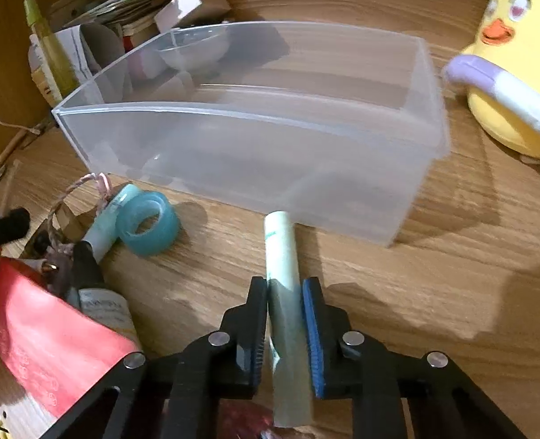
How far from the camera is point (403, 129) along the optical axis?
7.85 inches

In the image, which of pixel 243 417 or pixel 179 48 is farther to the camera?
pixel 179 48

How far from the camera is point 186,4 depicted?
23.8 centimetres

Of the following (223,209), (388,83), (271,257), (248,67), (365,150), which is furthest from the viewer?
(248,67)

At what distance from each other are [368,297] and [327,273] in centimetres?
2.5

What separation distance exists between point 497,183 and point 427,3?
216mm

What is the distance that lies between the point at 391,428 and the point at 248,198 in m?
0.134

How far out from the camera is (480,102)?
15.7 centimetres

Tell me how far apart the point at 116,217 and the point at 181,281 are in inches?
2.50

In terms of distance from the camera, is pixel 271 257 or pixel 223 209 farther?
pixel 223 209

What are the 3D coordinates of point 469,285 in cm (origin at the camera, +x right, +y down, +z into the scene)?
(10.9, 3.7, 11.9)

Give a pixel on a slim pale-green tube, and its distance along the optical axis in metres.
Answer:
[282,279], 0.120 metres

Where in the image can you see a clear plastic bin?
(242,137)

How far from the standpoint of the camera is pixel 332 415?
95 millimetres

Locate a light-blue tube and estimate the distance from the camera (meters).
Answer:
(109,217), 0.164 meters

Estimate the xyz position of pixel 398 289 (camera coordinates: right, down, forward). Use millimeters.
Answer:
(65, 36, 126)

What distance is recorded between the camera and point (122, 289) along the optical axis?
0.478 ft

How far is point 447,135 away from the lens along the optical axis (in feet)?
0.276

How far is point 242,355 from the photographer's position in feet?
0.245

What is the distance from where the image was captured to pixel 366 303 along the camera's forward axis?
4.92 inches

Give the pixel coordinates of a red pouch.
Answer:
[42, 333]
